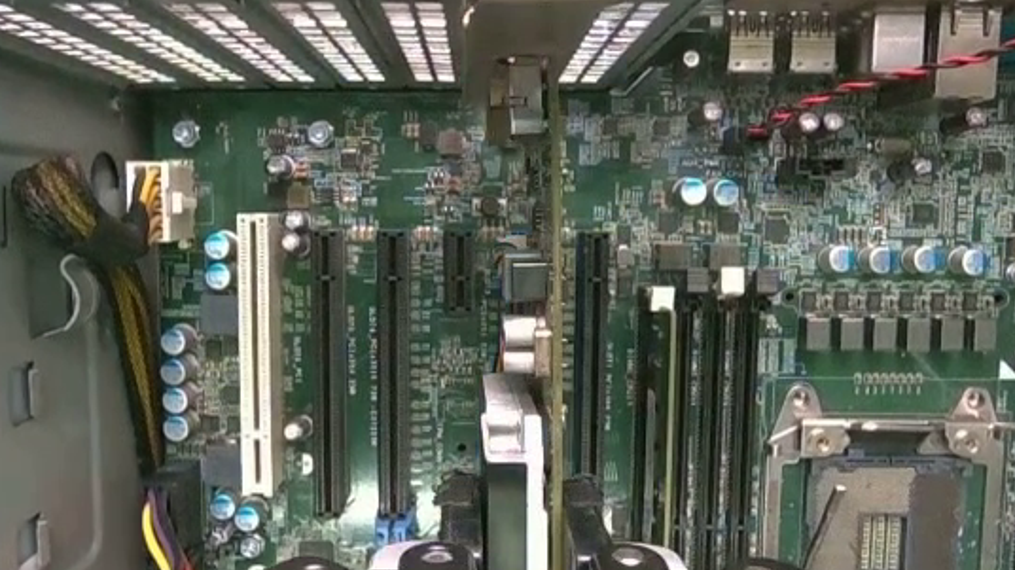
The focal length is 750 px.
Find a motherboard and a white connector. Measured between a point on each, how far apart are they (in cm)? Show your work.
Motherboard: pixel (822, 307), depth ≈ 23.3 cm
White connector: pixel (178, 199), depth ≈ 21.3 cm
Gap across the image ≈ 19.7 cm
Depth gap = 23.3 - 21.3 = 2.0 cm
Straight-line distance = sqrt(gap across the image^2 + depth gap^2) = sqrt(19.7^2 + 2.0^2) = 19.8 cm
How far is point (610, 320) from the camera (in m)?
0.234
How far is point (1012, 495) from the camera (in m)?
0.238
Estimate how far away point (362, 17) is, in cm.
14.6
